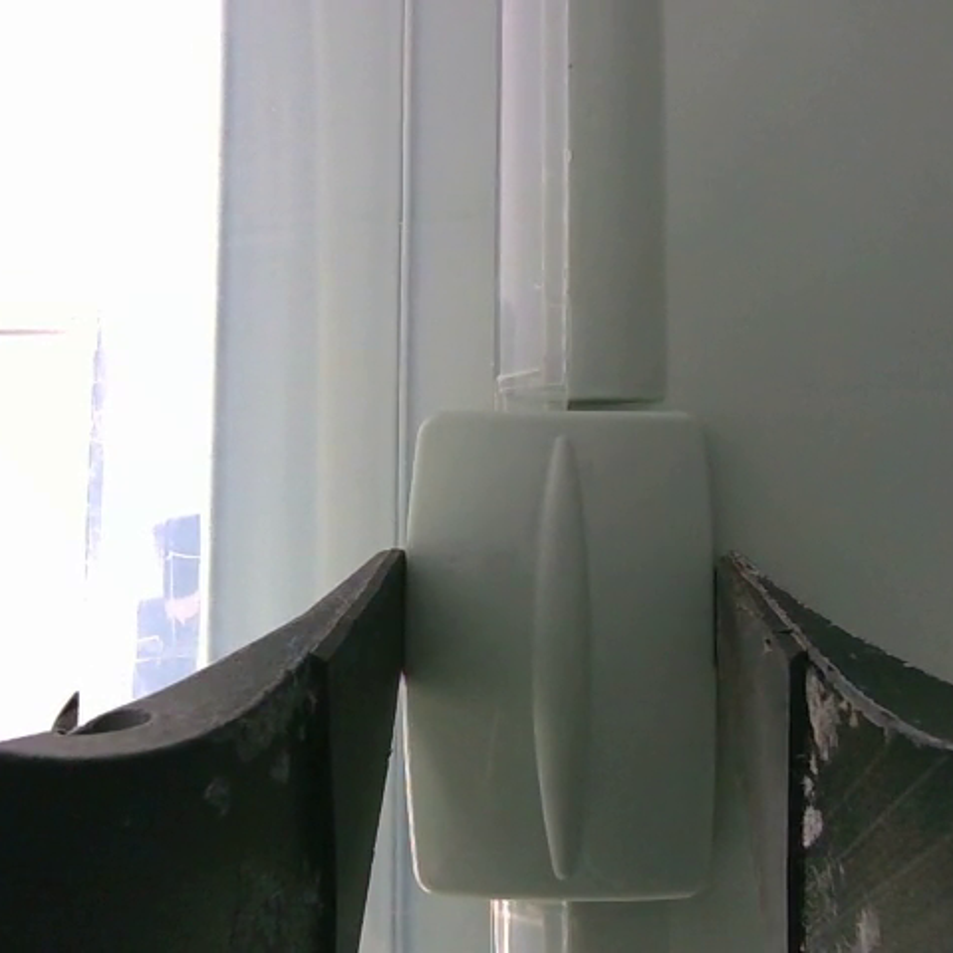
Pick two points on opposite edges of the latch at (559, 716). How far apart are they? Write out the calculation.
Real size ≈ 8.6 cm
Endpoints: (559, 413), (559, 898)
Size in the image = 898 - 413 = 485 px
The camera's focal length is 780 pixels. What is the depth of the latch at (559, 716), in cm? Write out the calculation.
Distance from the camera = focal length × real size / size in the image = 780 × 8.6 / 485 = 13.8 cm
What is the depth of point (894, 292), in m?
0.161
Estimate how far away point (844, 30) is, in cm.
16.6
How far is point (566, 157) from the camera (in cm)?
15.5
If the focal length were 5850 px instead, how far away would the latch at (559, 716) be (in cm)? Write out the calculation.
Distance from the camera = focal length × real size / size in the image = 5850 × 8.6 / 485 = 103.7 cm
